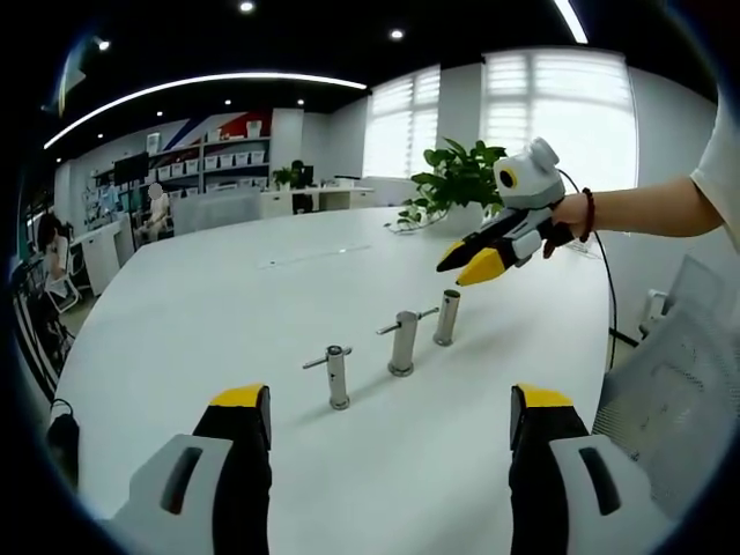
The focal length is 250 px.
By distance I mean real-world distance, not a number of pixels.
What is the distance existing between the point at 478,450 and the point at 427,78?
3.853 metres

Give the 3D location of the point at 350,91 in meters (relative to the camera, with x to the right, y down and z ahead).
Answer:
(-0.702, -3.729, 3.698)

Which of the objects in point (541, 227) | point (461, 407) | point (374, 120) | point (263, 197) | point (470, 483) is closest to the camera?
point (470, 483)

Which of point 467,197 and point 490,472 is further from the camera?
point 467,197

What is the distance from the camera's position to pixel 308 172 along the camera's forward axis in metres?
3.331

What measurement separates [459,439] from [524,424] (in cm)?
11.9

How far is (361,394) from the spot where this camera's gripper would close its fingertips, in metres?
0.105

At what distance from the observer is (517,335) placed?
300 millimetres

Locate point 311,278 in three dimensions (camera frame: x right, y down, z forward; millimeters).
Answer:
(-137, -7, 434)

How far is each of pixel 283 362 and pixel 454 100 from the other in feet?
10.492

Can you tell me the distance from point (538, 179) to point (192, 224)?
1167 mm

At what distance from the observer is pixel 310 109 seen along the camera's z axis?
4.231 meters

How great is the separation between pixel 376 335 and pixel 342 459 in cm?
16.3

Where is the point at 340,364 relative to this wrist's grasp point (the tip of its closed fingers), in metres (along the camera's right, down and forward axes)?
(-0.037, 0.002, 0.055)

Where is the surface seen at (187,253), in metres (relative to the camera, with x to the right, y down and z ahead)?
(-0.577, -0.082, 0.533)

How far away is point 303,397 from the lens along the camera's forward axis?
0.196 m

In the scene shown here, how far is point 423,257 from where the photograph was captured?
58.2 centimetres

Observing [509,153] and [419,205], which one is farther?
[509,153]

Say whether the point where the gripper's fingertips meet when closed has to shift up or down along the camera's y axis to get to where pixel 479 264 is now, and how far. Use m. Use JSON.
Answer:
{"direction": "up", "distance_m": 0.076}

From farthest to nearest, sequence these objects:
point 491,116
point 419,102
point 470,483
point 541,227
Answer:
point 419,102 > point 491,116 > point 541,227 > point 470,483

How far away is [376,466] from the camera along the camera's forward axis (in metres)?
0.141

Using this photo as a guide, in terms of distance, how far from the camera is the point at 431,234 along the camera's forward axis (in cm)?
82.0

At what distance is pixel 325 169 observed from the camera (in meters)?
5.033

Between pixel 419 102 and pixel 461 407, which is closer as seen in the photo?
pixel 461 407

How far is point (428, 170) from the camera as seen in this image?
298.5cm

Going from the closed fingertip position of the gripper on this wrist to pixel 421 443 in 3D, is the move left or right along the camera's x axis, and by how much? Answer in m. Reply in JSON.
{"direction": "right", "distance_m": 0.024}

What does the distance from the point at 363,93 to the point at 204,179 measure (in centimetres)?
347.3
